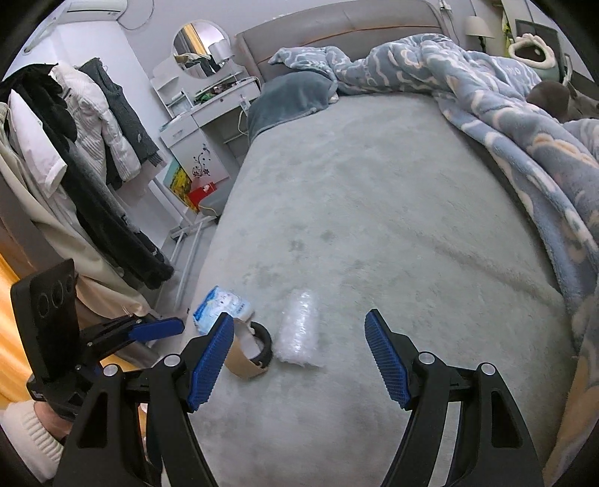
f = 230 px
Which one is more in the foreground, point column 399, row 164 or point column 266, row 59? point column 399, row 164
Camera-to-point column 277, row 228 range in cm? 32.3 cm
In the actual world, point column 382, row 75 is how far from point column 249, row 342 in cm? 86.2 cm
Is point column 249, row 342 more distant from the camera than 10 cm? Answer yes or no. yes
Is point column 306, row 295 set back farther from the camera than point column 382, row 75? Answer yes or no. no
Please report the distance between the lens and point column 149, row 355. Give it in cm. 75.7 cm
